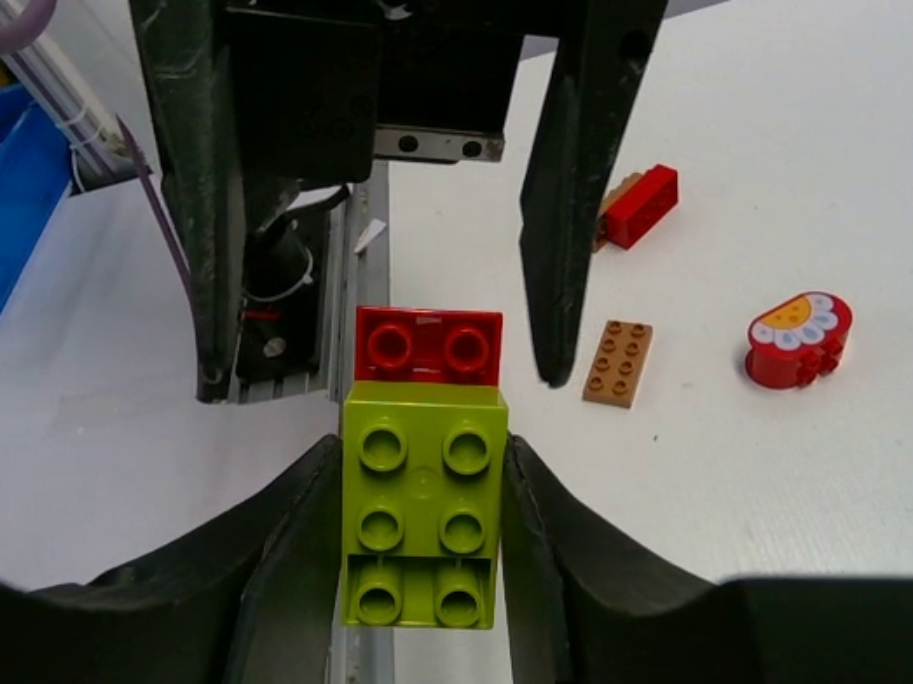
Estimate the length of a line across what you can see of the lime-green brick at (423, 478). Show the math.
Real size ≈ 4.8 cm
Endpoints: (417, 624), (427, 384)
Size in the image = √((427 − 417)² + (624 − 384)²) = 240 px
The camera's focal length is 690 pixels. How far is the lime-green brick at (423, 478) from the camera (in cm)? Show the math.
Distance from the camera = focal length × real size / size in the image = 690 × 4.8 / 240 = 13.8 cm
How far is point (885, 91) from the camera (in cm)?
55.7
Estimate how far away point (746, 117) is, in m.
0.58
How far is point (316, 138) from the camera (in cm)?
19.2
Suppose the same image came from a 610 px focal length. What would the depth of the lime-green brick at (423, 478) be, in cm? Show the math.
Distance from the camera = focal length × real size / size in the image = 610 × 4.8 / 240 = 12.2 cm
